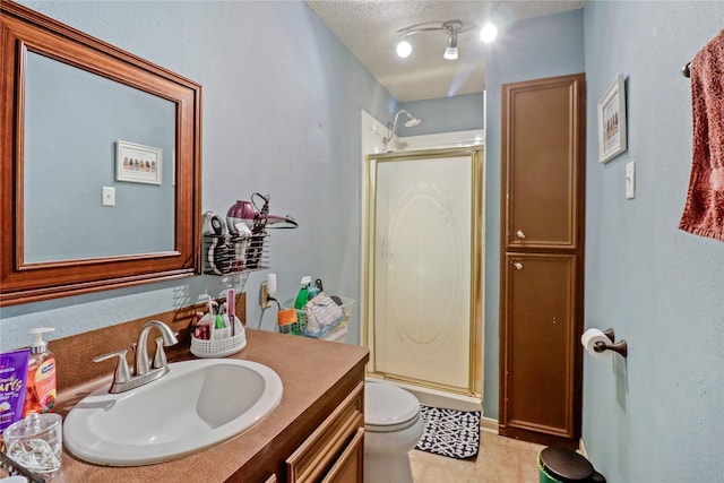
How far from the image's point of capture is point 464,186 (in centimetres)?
239

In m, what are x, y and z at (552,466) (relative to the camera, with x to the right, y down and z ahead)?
(0.73, 0.87, 1.39)

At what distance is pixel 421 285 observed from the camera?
2555 millimetres

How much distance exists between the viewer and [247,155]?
4.88 ft

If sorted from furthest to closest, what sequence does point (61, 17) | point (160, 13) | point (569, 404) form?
point (569, 404) → point (160, 13) → point (61, 17)

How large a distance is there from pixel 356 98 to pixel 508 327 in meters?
1.77

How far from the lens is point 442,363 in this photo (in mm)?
2514

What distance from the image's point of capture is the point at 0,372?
71 centimetres

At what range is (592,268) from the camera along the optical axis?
177cm

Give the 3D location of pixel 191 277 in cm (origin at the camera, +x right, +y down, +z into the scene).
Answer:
(-58, 12, 123)

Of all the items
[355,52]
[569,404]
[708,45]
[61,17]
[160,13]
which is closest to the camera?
[708,45]

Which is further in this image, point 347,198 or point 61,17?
point 347,198

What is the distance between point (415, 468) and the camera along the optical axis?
184 cm

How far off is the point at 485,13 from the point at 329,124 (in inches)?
41.8

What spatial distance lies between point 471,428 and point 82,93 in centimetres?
241

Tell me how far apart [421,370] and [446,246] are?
0.91m

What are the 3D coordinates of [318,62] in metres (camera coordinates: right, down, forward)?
(-0.25, -1.01, 2.03)

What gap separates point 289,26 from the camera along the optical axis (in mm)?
1765

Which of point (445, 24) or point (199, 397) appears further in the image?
point (445, 24)

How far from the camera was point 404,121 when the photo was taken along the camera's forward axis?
3.37 m

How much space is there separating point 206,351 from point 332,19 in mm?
1871

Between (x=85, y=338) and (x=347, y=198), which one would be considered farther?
(x=347, y=198)

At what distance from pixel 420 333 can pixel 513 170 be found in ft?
4.13
